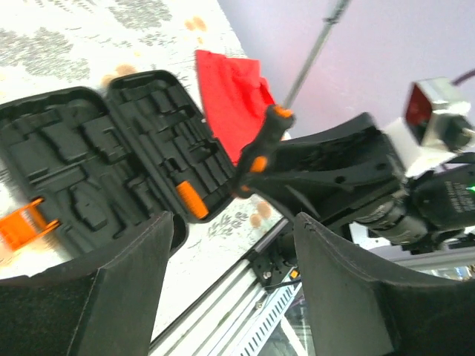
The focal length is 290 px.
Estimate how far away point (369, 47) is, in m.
0.641
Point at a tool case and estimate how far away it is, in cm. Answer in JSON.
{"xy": [106, 162], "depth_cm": 38.9}
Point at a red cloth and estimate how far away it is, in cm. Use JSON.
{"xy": [236, 98], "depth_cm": 62.0}
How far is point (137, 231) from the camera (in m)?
0.113
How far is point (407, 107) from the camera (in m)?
0.246
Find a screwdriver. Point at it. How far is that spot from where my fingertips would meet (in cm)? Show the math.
Where the fingertips would meet: at (232, 218), depth: about 14.9 cm
Screwdriver: at (256, 155), depth: about 23.9 cm
Ahead = object depth - fingertip depth = 23.9 - 14.9 = 9.0 cm
Right of the fingertips: about 1.8 cm
Down from the fingertips: about -4.1 cm
Total distance = sqrt(ahead^2 + right^2 + down^2) = sqrt(9.0^2 + 1.8^2 + (-4.1)^2) = 10.1 cm
